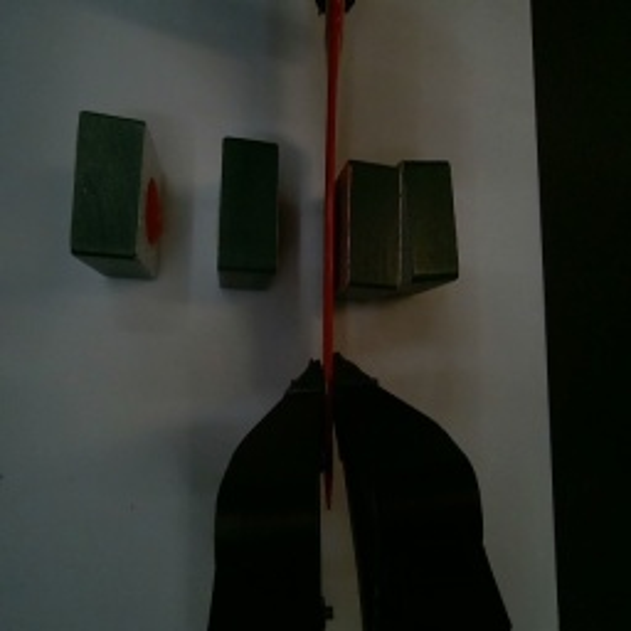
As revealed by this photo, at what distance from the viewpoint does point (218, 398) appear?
160 mm

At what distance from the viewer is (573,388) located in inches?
7.28

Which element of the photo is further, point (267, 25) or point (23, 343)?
point (267, 25)

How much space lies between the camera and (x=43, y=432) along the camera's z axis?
0.15m

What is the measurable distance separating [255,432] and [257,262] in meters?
0.06

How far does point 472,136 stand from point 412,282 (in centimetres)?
8.6

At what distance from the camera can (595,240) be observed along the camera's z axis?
0.19 m

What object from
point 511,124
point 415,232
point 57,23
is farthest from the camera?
point 511,124

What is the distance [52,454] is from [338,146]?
155 millimetres

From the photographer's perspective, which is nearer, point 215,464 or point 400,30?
point 215,464

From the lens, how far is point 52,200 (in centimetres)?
15.6

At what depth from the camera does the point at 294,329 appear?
16.7 centimetres

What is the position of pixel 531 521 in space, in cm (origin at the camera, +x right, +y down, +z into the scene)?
(10.0, 7.2, 17.6)

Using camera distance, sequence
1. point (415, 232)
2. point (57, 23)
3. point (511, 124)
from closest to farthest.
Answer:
point (415, 232)
point (57, 23)
point (511, 124)

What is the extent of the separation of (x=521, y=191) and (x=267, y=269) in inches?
5.37

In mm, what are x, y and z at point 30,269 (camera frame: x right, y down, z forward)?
(-116, -14, 153)

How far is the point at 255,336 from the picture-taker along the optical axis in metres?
0.16

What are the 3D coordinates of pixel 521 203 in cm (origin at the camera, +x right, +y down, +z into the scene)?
(10.2, -4.2, 18.9)

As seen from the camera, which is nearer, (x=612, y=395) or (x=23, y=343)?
(x=23, y=343)

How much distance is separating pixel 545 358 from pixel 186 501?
17.3 centimetres

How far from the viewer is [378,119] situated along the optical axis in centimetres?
18.1

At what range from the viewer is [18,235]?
0.502ft

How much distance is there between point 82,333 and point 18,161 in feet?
0.20
